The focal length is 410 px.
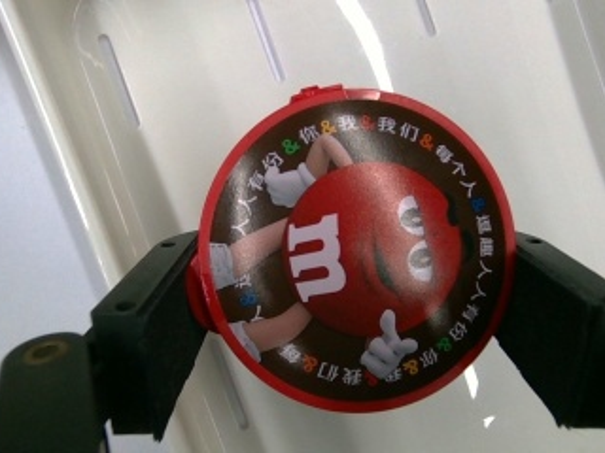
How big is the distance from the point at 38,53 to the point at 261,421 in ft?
0.459

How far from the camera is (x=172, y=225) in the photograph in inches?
5.95

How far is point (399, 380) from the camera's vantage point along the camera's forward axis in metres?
0.080

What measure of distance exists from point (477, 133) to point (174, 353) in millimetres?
144

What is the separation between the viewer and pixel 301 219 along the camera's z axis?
80 millimetres

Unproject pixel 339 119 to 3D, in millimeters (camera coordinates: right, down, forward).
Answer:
(7, -21, 81)

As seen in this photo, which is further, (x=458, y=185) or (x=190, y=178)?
(x=190, y=178)

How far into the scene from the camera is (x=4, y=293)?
146 millimetres

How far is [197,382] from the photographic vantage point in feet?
0.489

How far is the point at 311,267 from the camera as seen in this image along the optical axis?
3.15 inches

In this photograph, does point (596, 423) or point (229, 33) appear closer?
point (596, 423)

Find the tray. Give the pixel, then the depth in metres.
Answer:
(517,102), 0.168 metres

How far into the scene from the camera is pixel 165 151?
15.1 cm

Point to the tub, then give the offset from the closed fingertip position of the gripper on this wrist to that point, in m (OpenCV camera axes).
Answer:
[356,248], offset (-0.001, -0.004, -0.032)

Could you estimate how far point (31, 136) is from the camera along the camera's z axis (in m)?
0.147

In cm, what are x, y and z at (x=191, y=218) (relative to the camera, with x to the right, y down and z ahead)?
(-4.1, -0.3, 15.2)

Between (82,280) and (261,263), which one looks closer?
(261,263)

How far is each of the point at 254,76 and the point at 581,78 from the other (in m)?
0.137

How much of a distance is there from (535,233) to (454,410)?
80mm
